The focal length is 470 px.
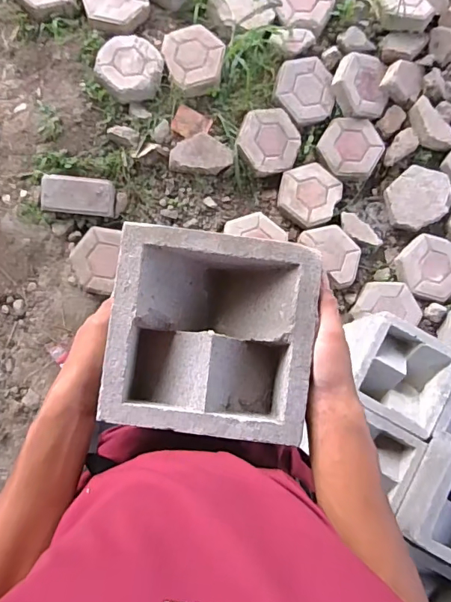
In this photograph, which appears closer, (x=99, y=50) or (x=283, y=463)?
(x=283, y=463)

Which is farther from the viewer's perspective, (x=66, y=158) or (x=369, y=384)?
(x=66, y=158)

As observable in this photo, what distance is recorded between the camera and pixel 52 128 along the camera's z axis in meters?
1.442

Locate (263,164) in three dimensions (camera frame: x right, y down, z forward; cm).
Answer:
(12.0, -43.5, 151.9)

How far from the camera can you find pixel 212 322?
51.2 centimetres

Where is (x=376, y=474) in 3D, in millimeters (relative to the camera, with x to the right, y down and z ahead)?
(143, 165, 438)

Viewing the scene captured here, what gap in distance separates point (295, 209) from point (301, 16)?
646mm

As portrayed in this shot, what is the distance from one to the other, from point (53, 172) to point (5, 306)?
43.4 cm

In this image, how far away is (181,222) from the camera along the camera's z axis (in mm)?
1490

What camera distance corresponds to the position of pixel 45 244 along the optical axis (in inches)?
56.03

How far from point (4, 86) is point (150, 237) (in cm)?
135.2

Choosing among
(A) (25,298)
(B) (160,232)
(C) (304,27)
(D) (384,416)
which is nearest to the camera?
(B) (160,232)

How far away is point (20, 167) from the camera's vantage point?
1.422 m

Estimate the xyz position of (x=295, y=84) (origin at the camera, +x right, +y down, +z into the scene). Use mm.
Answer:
(223, -689, 1535)

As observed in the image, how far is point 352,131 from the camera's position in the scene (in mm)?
1547

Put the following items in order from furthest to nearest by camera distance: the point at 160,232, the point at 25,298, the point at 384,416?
the point at 25,298
the point at 384,416
the point at 160,232

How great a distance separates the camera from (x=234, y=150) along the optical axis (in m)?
1.495

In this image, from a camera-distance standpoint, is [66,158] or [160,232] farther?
[66,158]

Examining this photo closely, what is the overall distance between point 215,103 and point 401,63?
0.626 meters

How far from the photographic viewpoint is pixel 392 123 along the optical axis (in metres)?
1.593

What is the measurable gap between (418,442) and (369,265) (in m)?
0.719

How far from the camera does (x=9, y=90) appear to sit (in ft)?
4.875

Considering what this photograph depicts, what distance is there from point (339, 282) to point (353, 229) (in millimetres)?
177
